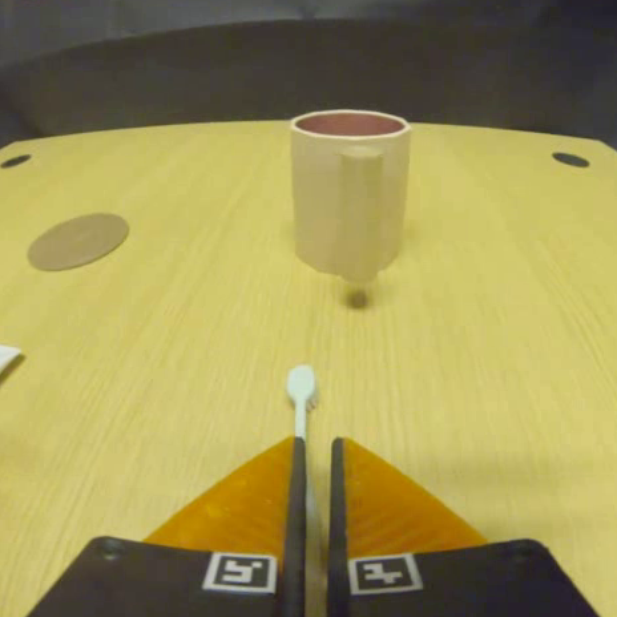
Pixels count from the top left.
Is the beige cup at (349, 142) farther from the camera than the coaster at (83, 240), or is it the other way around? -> It would be the coaster.
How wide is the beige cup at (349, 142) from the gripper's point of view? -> The beige cup at (349, 142): about 7 centimetres.
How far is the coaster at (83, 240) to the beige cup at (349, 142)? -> Roughly 25 centimetres.
